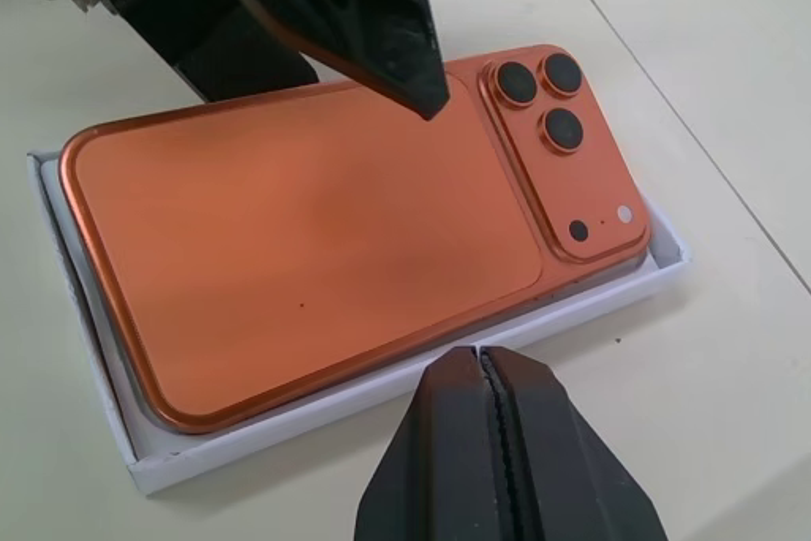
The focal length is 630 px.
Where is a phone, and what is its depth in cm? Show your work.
Position in the image: (285, 242)
Edges: (310, 86), (413, 351)
Size in the image = √((413 - 310)² + (351 - 86)²) = 284 px
Actual size ≈ 7.8 cm
Depth = focal length × actual size / size in the image = 630 × 7.8 / 284 = 17.3 cm
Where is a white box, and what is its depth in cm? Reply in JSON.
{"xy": [163, 459], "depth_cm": 14.3}
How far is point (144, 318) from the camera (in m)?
0.143
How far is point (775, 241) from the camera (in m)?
0.259
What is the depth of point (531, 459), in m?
0.068
